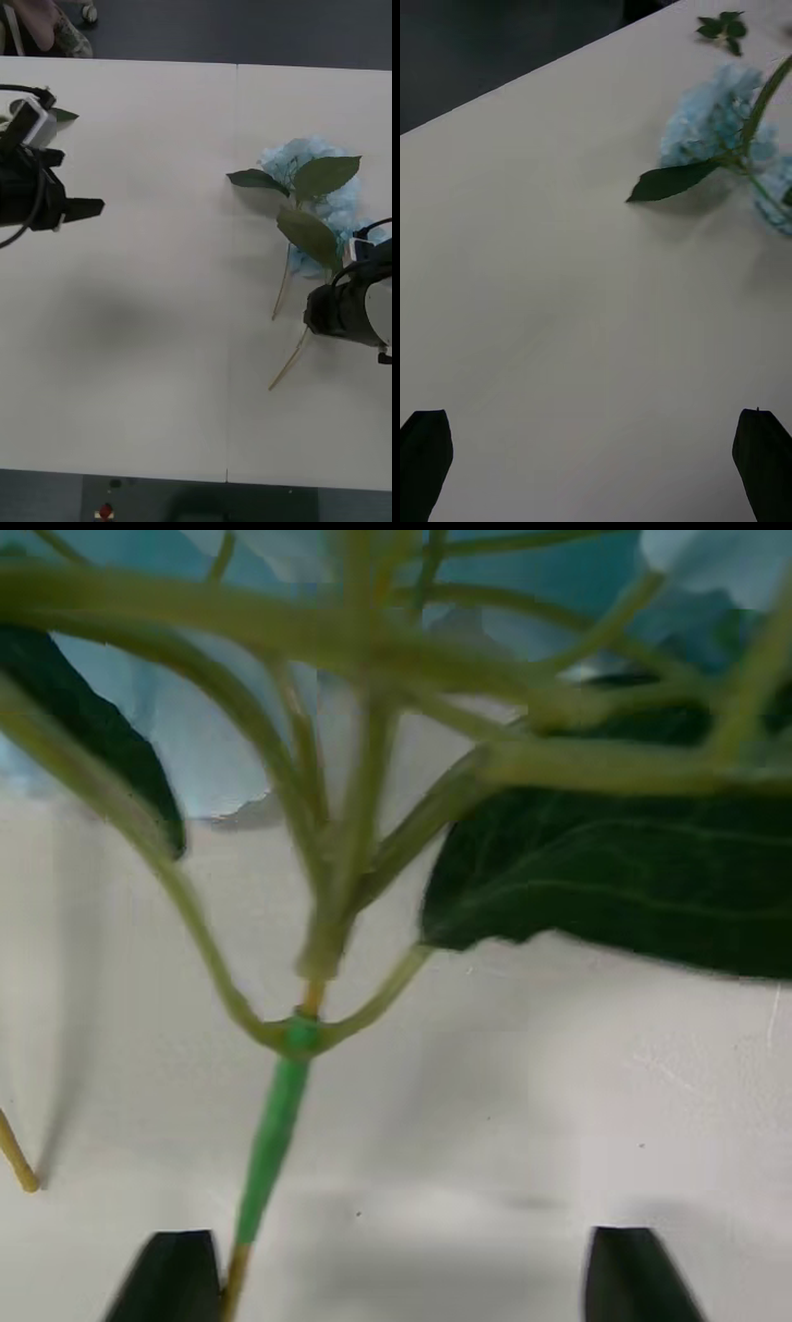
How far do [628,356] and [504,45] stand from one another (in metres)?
2.11

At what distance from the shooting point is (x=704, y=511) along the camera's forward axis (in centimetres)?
23.5

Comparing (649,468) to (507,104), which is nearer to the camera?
(649,468)

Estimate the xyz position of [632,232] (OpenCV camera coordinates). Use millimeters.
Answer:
(41, -30, 345)

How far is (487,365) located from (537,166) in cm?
22.9

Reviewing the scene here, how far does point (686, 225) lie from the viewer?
14.08 inches

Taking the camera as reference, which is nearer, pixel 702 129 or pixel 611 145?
pixel 702 129

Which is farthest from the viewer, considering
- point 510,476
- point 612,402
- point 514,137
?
point 514,137

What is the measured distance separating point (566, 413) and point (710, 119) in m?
0.32

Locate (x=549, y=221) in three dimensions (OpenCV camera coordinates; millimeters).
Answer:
(-47, -42, 341)

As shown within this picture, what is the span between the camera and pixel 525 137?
1.296 ft

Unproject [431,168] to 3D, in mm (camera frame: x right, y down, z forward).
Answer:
(-183, -104, 357)

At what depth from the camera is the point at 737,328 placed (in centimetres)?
30.6

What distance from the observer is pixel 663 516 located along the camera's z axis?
231mm

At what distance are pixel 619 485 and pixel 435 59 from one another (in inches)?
82.88

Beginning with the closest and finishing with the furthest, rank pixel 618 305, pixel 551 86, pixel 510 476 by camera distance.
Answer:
pixel 510 476
pixel 618 305
pixel 551 86

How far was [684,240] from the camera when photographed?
0.35m

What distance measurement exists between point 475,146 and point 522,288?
195 millimetres

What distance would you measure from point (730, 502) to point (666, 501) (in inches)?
1.94

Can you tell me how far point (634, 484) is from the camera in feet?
0.78

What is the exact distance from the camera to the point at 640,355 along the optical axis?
0.28m

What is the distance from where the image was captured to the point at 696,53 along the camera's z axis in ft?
1.75

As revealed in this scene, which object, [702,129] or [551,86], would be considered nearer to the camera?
[702,129]
